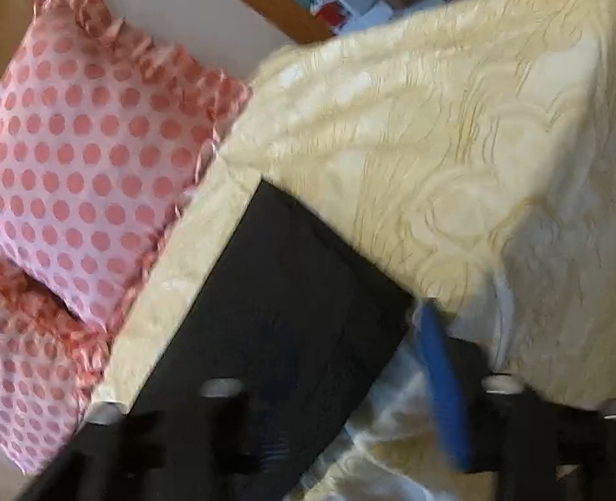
Prompt: Point to the cream bedspread, then give the depth in millimeters.
Response: (490, 154), 131 mm

Prompt: Please determine how far apart pixel (334, 424) and pixel (492, 103) are. Use a full sentence.
Response: A string stretched from pixel (334, 424) to pixel (492, 103) would measure 138 mm.

